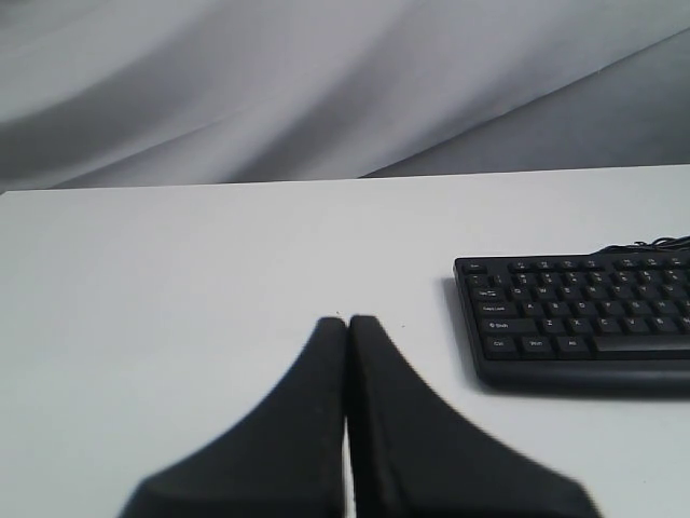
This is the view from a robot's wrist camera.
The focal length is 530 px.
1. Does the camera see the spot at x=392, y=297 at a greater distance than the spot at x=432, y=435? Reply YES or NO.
YES.
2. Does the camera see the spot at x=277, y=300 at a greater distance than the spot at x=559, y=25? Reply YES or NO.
NO.
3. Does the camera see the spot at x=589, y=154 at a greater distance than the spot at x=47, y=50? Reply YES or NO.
YES.
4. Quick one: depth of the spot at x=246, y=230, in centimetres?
Approx. 53.6 centimetres.
